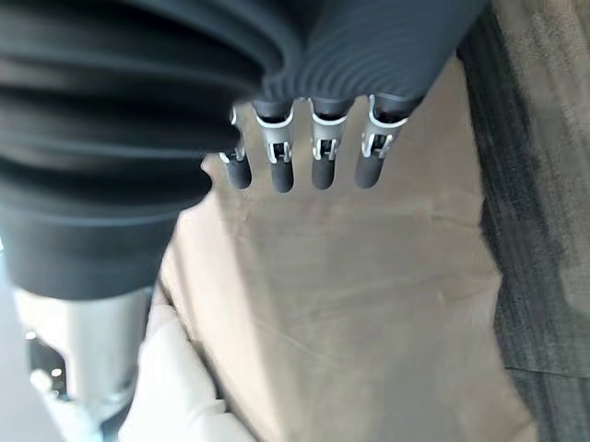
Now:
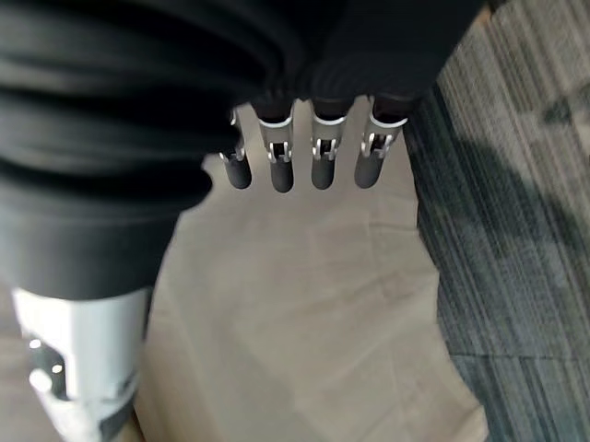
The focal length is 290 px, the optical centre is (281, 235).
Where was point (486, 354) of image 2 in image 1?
[540, 371]
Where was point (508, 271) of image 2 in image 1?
[577, 281]
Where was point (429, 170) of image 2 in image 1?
[495, 165]
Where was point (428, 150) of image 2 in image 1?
[496, 143]
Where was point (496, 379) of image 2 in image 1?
[548, 399]
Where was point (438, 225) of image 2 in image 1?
[499, 225]
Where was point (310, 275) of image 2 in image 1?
[367, 260]
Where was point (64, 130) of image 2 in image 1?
on the gripper
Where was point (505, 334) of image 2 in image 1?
[566, 351]
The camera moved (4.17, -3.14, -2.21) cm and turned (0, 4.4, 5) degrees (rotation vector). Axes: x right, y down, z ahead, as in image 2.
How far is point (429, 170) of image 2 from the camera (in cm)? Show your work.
Same point in image 1: (495, 165)
Lens distortion: small
With the camera's turn undone = (495, 165) rotated by (0, -4.4, -5) degrees = (456, 152)
Shift in x = 456 - 429 = 27 px
Pixels from centre = 456 - 281 = 175 px
Depth = (focal length * move right - pixels from centre * move ahead) / shift = (290 * 4.17 - 175 * (-2.21)) / 27 = (1209.3 - (-386.75)) / 27 = 1596.05 / 27 = 59.1 cm
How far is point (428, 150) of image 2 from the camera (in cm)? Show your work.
Same point in image 1: (496, 143)
Lens distortion: small
With the camera's turn undone = (496, 143) rotated by (0, -4.4, -5) degrees = (455, 131)
Shift in x = 455 - 428 = 27 px
Pixels from centre = 455 - 281 = 174 px
Depth = (focal length * move right - pixels from centre * move ahead) / shift = (290 * 4.17 - 174 * (-2.21)) / 27 = (1209.3 - (-384.54)) / 27 = 1593.84 / 27 = 59.0 cm
